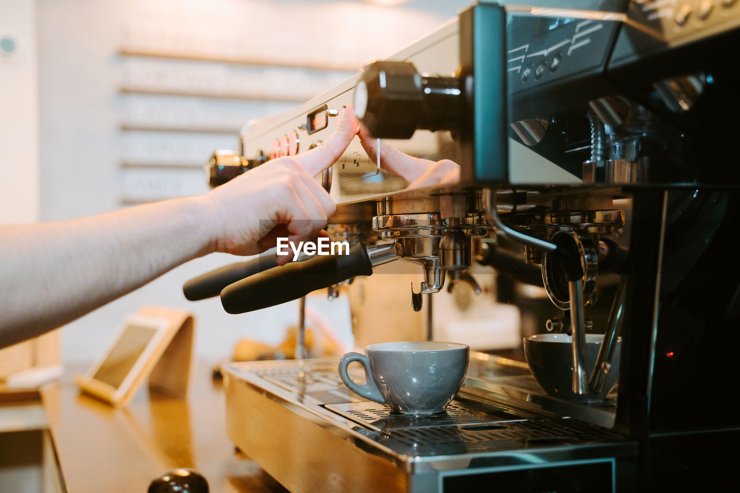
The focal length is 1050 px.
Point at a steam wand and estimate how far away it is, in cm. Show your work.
Position in the image: (573, 285)
Edges: (490, 189), (587, 390)
Span in the image = sqrt((587 - 490)**2 + (390 - 189)**2) = 223 px
True span ~ 17.2 cm
Depth = focal length * true span / span in the image = 1050 * 17.2 / 223 = 81.0 cm
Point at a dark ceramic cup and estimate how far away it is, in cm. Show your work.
Position in the image: (410, 374)
Edges: (340, 376), (465, 373)
Span in the image = sqrt((465 - 340)**2 + (376 - 373)**2) = 125 px
True span ~ 10.7 cm
Depth = focal length * true span / span in the image = 1050 * 10.7 / 125 = 89.9 cm
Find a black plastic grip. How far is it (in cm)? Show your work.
Position in the image: (293, 281)
Edges: (221, 303), (369, 258)
Span in the image = sqrt((369 - 221)**2 + (303 - 258)**2) = 155 px
True span ~ 12.7 cm
Depth = focal length * true span / span in the image = 1050 * 12.7 / 155 = 86.0 cm
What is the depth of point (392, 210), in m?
0.884
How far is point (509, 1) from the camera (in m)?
0.747
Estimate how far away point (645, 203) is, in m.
0.790
